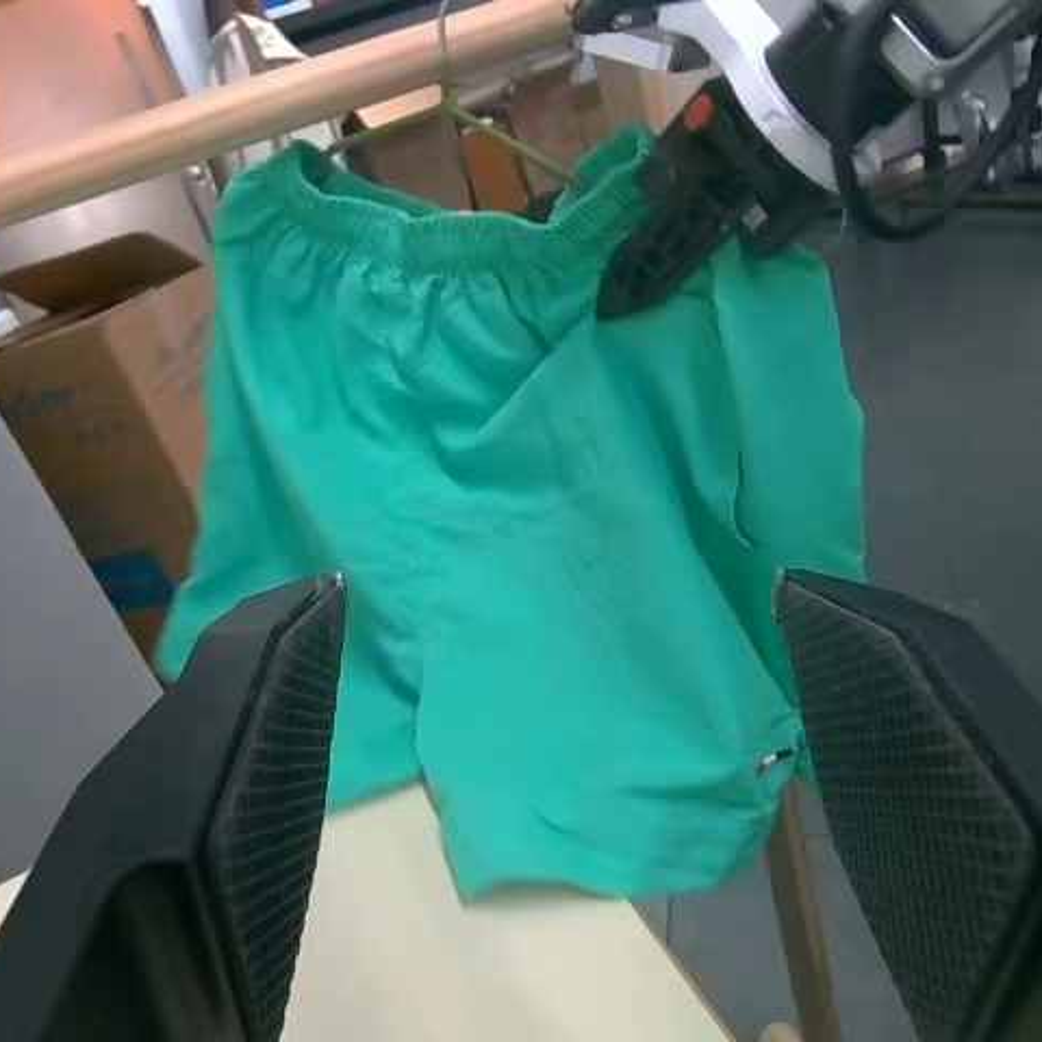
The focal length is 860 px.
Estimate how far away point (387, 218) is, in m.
0.390
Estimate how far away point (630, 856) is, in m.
0.353
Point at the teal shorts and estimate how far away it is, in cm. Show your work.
Location: (537, 498)
Opposite edges: (511, 215), (511, 886)
Span in the image = 886 - 215 = 671 px
Physical span ~ 28.8 cm
Depth = focal length * physical span / span in the image = 860 * 28.8 / 671 = 36.9 cm
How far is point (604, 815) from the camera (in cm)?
36.3
